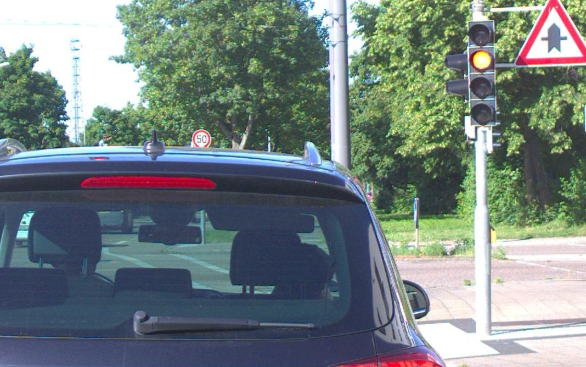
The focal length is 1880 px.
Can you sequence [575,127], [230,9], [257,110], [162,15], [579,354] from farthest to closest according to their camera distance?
[257,110]
[162,15]
[230,9]
[575,127]
[579,354]

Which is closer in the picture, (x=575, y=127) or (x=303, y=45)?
(x=575, y=127)

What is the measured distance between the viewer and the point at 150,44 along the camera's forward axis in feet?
223

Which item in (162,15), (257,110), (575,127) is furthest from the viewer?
(257,110)

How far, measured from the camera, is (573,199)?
173 ft

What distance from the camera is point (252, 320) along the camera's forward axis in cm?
477

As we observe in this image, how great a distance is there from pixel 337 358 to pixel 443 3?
44.9 metres

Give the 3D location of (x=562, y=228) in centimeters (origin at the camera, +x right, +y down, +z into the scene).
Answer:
(711, 119, 4978)

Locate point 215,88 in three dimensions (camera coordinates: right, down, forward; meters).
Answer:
(-2.86, -3.46, 69.29)

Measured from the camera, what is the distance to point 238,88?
2669 inches

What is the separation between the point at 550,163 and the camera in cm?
5206

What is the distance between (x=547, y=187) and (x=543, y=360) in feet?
117

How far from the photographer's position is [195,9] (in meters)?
65.9

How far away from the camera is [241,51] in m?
67.4

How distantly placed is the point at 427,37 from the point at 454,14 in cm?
290

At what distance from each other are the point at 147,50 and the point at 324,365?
63.7 m

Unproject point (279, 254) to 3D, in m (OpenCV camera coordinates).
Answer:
(-0.04, 0.18, 4.93)

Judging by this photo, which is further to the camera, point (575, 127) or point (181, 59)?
point (181, 59)

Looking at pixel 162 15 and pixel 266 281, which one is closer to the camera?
pixel 266 281

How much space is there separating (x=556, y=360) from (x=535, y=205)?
3949 centimetres

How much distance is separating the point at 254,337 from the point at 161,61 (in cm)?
6308

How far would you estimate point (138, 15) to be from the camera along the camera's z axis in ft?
231

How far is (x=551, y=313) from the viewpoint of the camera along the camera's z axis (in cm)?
2214
